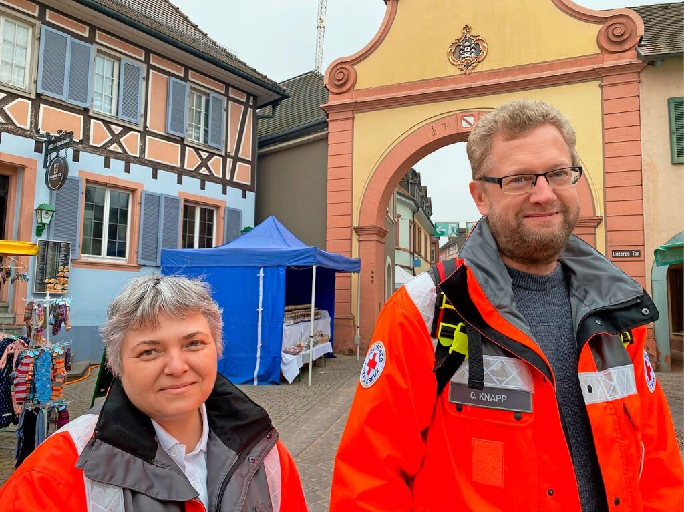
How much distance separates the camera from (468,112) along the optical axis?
11.1m

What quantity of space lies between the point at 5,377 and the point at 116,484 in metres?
4.33

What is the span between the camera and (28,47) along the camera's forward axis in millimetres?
8844

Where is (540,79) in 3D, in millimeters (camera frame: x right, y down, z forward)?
(4302, -3845, 10320)

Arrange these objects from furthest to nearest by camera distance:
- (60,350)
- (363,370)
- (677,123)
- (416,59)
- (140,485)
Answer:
(416,59) → (677,123) → (60,350) → (363,370) → (140,485)

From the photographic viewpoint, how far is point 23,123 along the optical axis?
8680mm

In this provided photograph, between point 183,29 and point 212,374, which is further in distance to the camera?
point 183,29

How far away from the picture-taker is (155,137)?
10.9 meters

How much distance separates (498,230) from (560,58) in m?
10.6

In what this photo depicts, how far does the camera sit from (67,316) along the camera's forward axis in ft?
19.1

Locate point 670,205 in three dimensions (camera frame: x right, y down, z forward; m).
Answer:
(6.51, -0.99, 9.42)

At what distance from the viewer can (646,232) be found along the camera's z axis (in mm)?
9500

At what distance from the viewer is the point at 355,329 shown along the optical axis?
11570mm

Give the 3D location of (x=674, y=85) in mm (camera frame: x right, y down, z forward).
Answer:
(6661, -3414, 9523)

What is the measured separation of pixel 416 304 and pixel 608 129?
10.2 metres

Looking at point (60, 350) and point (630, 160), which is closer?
point (60, 350)

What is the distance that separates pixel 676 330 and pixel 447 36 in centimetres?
929

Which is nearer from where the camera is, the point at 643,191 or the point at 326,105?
the point at 643,191

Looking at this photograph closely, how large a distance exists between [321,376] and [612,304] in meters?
7.92

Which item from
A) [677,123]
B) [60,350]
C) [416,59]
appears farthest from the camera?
[416,59]

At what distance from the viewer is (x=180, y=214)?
37.1 ft

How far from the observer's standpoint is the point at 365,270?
11.6 metres

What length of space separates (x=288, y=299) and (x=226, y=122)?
16.8 feet
